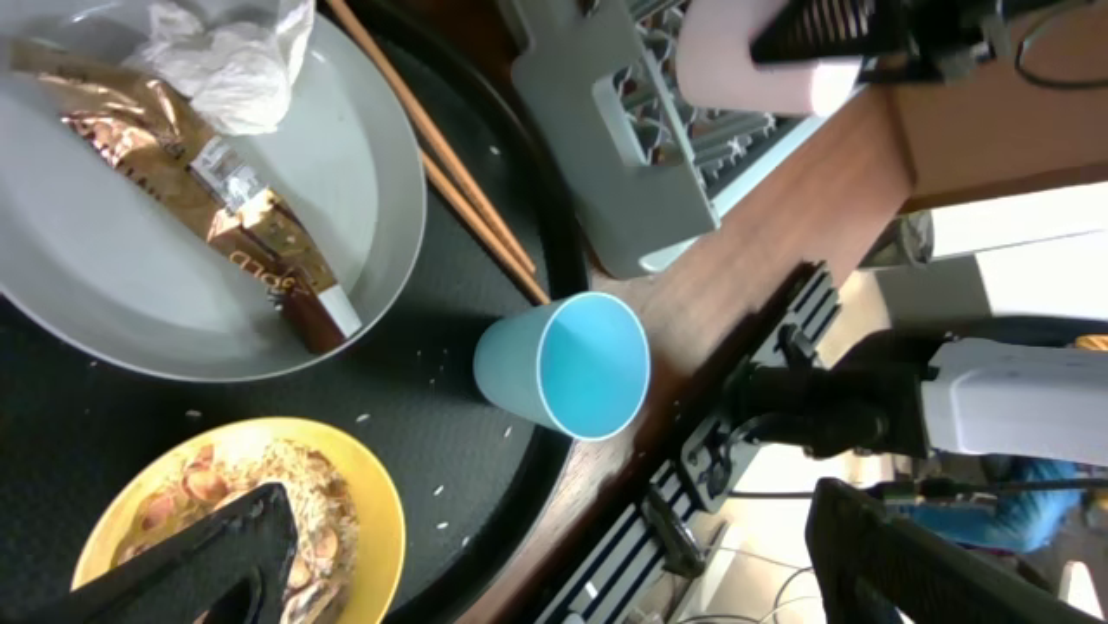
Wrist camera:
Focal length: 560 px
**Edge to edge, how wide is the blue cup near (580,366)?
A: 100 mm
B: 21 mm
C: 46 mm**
A: 100 mm

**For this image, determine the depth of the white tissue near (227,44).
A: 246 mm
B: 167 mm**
A: 246 mm

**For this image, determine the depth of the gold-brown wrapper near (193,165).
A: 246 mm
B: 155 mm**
A: 246 mm

